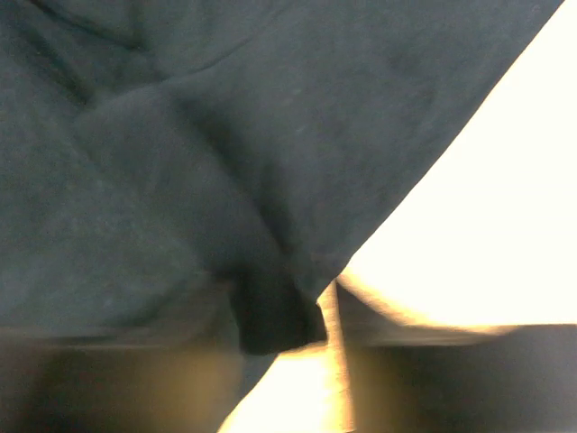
Along the viewing direction, how far away is point [343, 168]? Answer: 16.3 cm
Please determine how far apart point [348, 239] and the black cloth @ [181, 135] are. Answer: 9.1 cm
Looking at this photo, what's the depth of the black cloth @ [181, 135]? Answer: 14.4 cm
Give the depth of point [240, 164] relative to the camera. Answer: 15.3 cm
Find the depth of point [455, 225]. Answer: 18.9 cm
